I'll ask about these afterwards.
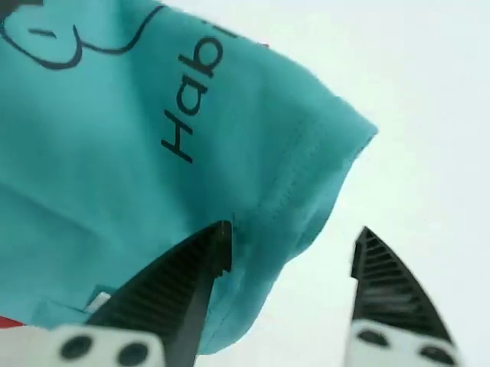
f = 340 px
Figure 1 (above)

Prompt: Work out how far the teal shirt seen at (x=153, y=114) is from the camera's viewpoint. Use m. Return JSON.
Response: {"answer_m": 0.159}

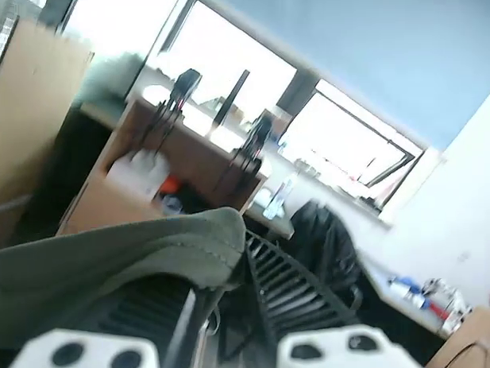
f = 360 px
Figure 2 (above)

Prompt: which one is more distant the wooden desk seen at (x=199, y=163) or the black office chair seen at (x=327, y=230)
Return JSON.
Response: {"answer": "black office chair"}

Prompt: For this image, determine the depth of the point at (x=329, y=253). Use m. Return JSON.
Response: {"answer_m": 2.001}

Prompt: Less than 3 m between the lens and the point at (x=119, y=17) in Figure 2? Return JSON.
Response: {"answer": true}

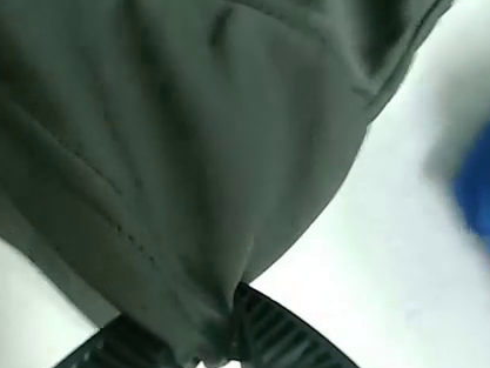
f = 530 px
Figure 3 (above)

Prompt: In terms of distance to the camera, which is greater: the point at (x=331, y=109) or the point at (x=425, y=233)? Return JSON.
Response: {"answer": "point at (x=425, y=233)"}

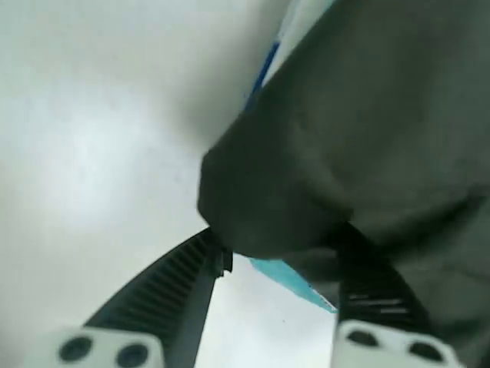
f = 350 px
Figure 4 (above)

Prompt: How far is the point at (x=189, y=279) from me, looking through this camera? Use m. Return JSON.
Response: {"answer_m": 0.099}

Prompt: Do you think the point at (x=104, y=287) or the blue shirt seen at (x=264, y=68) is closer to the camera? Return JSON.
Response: {"answer": "blue shirt seen at (x=264, y=68)"}

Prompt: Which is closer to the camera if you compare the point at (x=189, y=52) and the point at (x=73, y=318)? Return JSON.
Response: {"answer": "point at (x=189, y=52)"}

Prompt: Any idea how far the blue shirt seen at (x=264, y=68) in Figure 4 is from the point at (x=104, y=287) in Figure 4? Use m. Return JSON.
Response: {"answer_m": 0.157}

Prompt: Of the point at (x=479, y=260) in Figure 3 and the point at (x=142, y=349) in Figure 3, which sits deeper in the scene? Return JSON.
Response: {"answer": "point at (x=479, y=260) in Figure 3"}

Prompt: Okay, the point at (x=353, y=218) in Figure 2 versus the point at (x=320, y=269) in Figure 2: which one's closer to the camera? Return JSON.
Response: {"answer": "point at (x=320, y=269) in Figure 2"}

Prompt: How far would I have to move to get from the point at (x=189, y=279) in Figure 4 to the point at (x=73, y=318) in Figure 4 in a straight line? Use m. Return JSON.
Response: {"answer_m": 0.157}

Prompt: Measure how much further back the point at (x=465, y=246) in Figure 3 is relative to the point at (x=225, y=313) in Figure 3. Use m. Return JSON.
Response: {"answer_m": 0.084}

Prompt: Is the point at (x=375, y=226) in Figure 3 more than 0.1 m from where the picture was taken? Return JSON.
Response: {"answer": true}

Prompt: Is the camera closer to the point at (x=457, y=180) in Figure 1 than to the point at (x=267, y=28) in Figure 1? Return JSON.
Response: {"answer": false}

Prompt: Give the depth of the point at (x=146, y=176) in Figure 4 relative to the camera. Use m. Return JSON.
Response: {"answer_m": 0.191}

